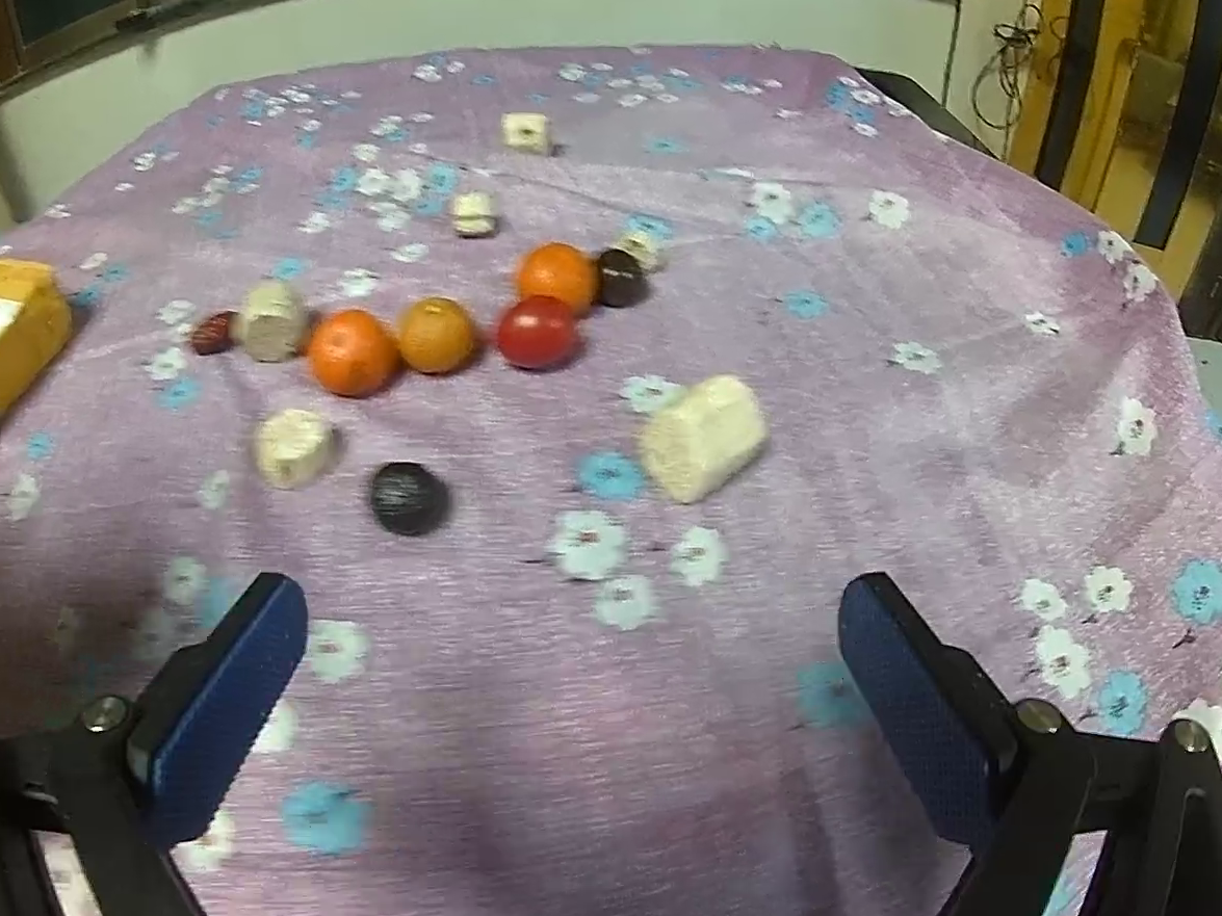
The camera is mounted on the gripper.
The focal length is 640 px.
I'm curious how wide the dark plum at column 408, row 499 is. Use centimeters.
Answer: 2.6 cm.
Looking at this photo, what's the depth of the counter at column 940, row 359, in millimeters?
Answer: 233 mm.
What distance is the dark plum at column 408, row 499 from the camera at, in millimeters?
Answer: 187 mm.
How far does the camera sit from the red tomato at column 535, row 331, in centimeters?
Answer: 23.6 cm.
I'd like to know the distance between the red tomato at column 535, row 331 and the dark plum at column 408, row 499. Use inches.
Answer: 3.2 in.
